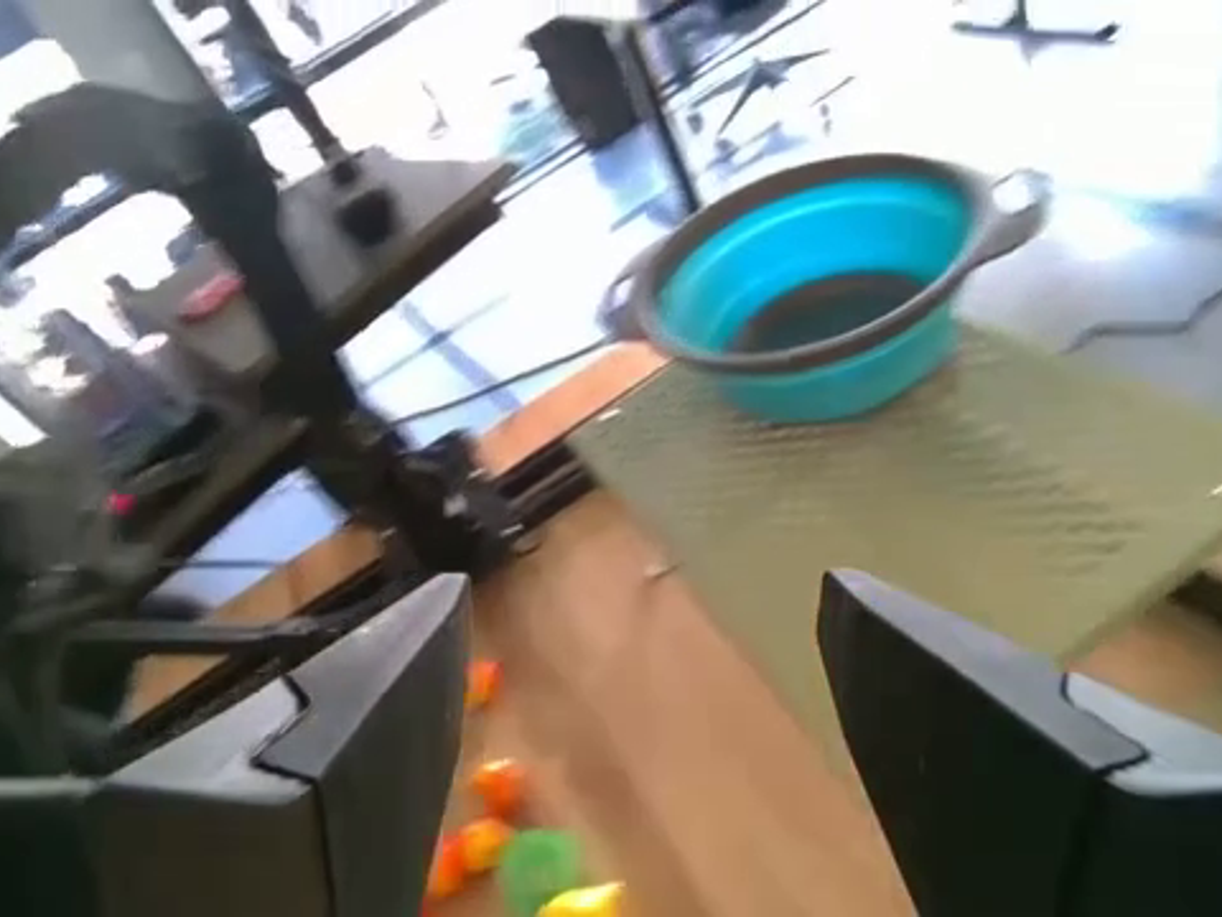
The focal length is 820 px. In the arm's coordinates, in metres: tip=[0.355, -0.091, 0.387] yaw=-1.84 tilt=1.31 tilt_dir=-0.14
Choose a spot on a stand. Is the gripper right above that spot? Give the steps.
Stand: pixel (1024, 485)
Where the gripper would land: below the image
Offset right in the image ≈ 0.106 m
Offset up in the image ≈ 0.226 m
Image right, in the arm's axes = (cos(yaw), sin(yaw)) = (cos(-1.84), sin(-1.84)) = (-0.266, -0.964)
Image up, in the arm's axes = (-sin(yaw), cos(yaw)) = (0.964, -0.266)
Move = offset right * image right + offset up * image up = 0.106 * (-0.266, -0.964) + 0.226 * (0.964, -0.266) = (0.190, -0.162) m
Target = tip + move = (0.355, -0.091) + (0.190, -0.162) = (0.545, -0.253) m
Distance to move = sqrt(0.190^2 + (-0.162)^2) = 0.250 m
Lined up (within 0.02 m)? 0.250 >= 0.02, so no
